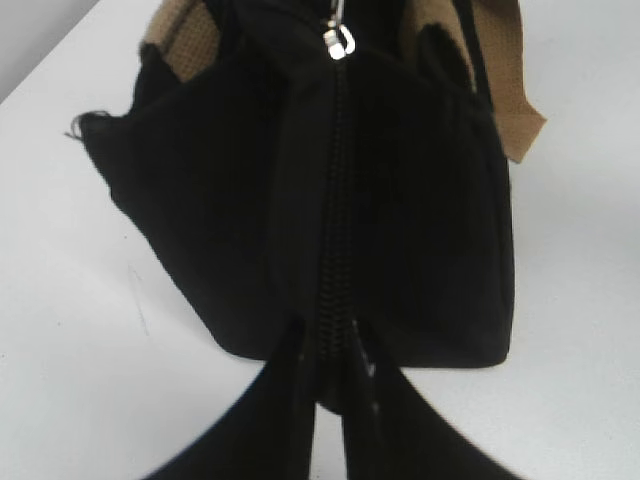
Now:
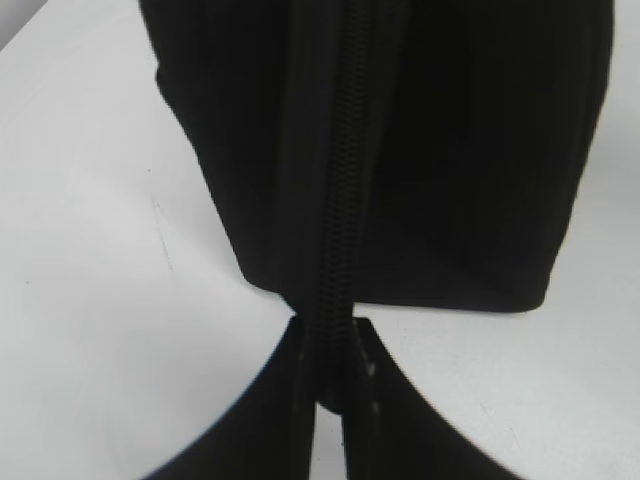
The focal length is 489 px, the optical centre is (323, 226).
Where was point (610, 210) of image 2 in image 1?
[566, 264]
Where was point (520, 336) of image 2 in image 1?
[488, 391]
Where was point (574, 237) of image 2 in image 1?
[534, 291]
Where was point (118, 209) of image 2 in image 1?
[95, 278]
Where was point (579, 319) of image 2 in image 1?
[543, 372]
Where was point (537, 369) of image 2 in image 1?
[506, 424]
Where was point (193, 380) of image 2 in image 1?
[169, 450]
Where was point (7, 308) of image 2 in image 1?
out of view
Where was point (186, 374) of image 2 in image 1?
[162, 444]
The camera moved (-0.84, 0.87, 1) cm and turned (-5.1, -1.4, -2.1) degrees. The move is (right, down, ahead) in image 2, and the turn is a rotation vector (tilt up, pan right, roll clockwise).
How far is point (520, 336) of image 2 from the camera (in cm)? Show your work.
Same point in image 1: (488, 391)
Lens distortion: small
Corrected for the turn = (488, 391) rotated by (5.1, 1.4, 2.1) degrees = (492, 351)
Disparity in x = 492 - 520 = -28 px
Pixels from centre = 492 - 323 = 169 px
Depth = (focal length × move right - pixels from centre × move ahead) / disparity = (489 × (-0.84) - 169 × 1) / (-28) = (-410.76 - 169) / (-28) = -579.76 / (-28) = 20.7 cm
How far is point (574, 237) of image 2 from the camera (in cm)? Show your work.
Same point in image 1: (534, 291)
Lens distortion: small
Corrected for the turn = (534, 291) rotated by (5.1, 1.4, 2.1) degrees = (545, 255)
Disparity in x = 545 - 574 = -29 px
Pixels from centre = 545 - 323 = 222 px
Depth = (focal length × move right - pixels from centre × move ahead) / disparity = (489 × (-0.84) - 222 × 1) / (-29) = (-410.76 - 222) / (-29) = -632.76 / (-29) = 21.8 cm
